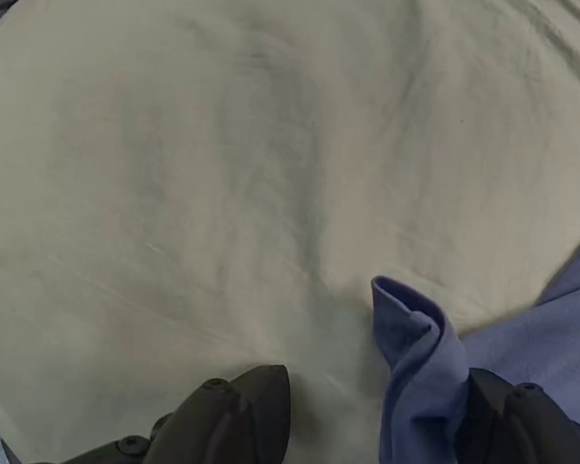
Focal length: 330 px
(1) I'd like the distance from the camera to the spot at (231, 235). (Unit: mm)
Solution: About 128 mm from the camera.
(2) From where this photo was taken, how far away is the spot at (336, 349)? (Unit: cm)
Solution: Around 10.6 cm.
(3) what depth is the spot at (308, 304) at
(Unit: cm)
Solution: Around 11.3 cm.
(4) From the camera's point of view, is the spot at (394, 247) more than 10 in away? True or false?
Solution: false
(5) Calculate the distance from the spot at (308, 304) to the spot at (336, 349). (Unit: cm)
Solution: About 1.8 cm, straight-line.
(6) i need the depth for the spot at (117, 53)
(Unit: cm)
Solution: Estimated at 19.3 cm.
